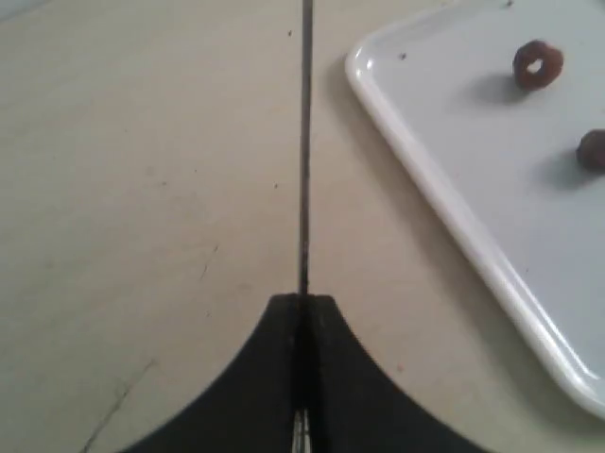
**Question:** Check which of point (371, 60) and point (592, 256) is farther from the camera.
**Answer:** point (371, 60)

**Question:** Identify whichever of point (235, 287) and point (98, 111) lies farther from the camera.
**Answer:** point (98, 111)

**Question:** Give the depth of point (26, 32) relative to the camera. Use cm.
**Answer:** 37.7

**Question:** Guess how far point (222, 165) is from the lens. Use cm.
**Answer:** 29.5

**Question:** How far is point (291, 125) from me, looking through this camera? Use cm.
**Answer:** 30.1

**Question:** Measure how far point (291, 125) and point (98, 111) are from each other. Use cm.
**Answer:** 13.9

